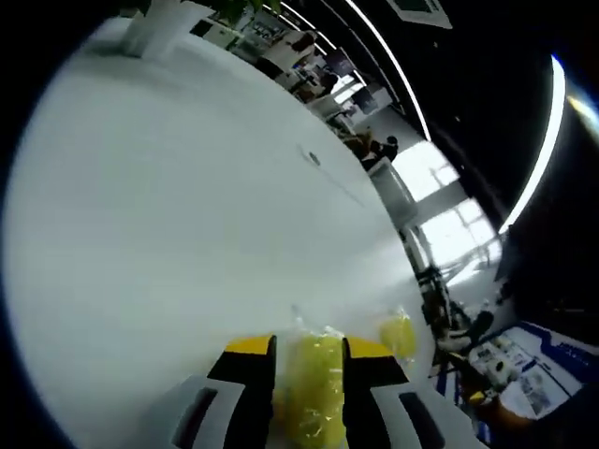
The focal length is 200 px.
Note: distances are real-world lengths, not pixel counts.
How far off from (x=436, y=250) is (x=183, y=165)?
5.072 meters

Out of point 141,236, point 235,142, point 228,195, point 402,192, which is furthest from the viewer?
point 402,192

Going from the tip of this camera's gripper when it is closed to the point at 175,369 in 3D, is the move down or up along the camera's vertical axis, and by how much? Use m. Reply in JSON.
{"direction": "down", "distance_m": 0.019}

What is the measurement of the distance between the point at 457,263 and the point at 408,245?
1.319 m

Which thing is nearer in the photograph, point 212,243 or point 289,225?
point 212,243

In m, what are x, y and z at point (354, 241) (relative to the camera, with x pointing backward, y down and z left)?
(-0.371, -0.004, -0.085)

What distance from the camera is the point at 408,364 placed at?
33.5 centimetres

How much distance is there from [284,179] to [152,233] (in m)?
0.204

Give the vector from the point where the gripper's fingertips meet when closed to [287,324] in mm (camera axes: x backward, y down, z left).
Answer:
(-34, 17, 16)

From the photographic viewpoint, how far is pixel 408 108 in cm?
432.9

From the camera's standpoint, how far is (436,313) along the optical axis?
2.370ft

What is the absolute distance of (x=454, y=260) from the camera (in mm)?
856

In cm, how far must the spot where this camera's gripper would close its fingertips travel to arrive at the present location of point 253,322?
4.1

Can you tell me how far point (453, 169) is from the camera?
3999mm

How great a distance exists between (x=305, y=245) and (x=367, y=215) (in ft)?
1.252

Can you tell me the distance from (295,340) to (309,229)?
146 millimetres

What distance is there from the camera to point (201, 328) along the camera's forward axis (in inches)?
3.99

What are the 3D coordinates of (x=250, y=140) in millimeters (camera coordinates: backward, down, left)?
(-249, -149, 86)

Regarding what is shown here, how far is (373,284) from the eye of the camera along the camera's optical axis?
353 mm

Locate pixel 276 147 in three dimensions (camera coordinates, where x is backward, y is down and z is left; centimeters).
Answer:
(-30.5, -16.4, 5.6)

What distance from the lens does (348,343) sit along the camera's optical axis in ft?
0.332

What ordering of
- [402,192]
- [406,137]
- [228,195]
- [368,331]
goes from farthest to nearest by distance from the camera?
[406,137]
[402,192]
[368,331]
[228,195]

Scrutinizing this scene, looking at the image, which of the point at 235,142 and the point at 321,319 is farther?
the point at 235,142

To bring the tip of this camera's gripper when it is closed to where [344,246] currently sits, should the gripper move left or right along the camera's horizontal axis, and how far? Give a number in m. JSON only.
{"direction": "right", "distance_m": 0.061}

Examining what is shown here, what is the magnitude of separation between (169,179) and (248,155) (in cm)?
12.5

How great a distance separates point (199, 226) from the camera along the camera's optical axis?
134 millimetres

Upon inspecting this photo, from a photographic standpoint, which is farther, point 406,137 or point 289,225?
point 406,137
